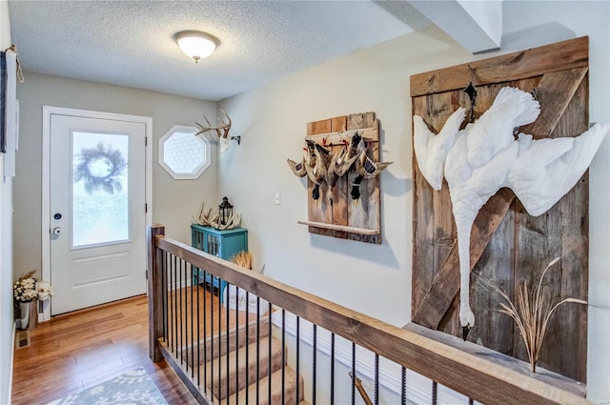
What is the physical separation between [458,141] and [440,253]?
69cm

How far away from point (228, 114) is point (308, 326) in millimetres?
2691

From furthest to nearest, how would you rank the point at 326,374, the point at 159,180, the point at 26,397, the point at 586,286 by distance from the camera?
the point at 159,180, the point at 326,374, the point at 26,397, the point at 586,286

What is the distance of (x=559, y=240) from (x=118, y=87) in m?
4.04

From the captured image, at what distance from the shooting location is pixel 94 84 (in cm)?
338

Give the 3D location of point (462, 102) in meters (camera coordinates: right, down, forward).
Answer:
(0.92, -0.59, 1.91)

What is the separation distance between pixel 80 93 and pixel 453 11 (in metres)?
3.47

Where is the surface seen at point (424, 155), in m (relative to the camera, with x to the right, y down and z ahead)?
(0.72, -0.28, 1.96)

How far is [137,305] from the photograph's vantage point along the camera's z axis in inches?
139

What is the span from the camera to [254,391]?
2627mm

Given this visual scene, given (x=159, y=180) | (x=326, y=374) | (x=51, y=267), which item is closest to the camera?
(x=326, y=374)

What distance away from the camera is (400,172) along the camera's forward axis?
7.47 ft

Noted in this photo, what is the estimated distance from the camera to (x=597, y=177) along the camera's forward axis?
1518mm

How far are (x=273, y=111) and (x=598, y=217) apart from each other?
272 centimetres

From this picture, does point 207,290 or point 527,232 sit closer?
point 527,232

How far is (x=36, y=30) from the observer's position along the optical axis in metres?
2.19

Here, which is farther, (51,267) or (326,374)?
(51,267)

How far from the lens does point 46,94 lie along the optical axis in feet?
10.3

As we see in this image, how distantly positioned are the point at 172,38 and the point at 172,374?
2.40 metres

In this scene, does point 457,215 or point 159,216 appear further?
point 159,216

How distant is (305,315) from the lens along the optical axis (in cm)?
117

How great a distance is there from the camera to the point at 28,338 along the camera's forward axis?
2.77 metres

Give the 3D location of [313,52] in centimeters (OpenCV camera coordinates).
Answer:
(6, -119, 260)
